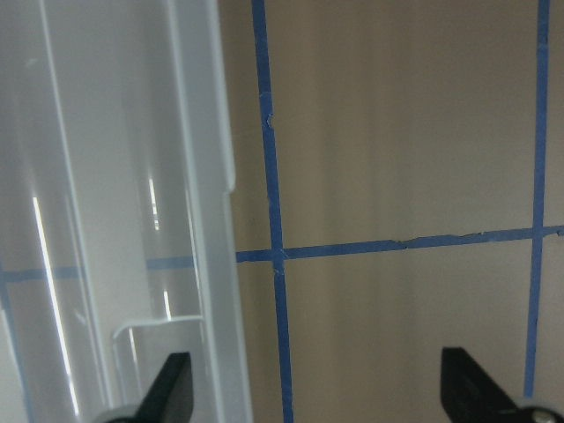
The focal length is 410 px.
<question>Depth estimate for the surface at (11, 184), please. Reply in plain English.</question>
<answer>Approximately 333 millimeters.</answer>
<question>How far apart, point to point, are the surface at (179, 258) and the surface at (113, 241)? Reply in plain English.</question>
<answer>I get 57 millimeters.</answer>
<question>How far does the surface at (179, 258) lie from the point of view of this shot? Reply in plain English.</question>
<answer>Approximately 355 millimeters.</answer>
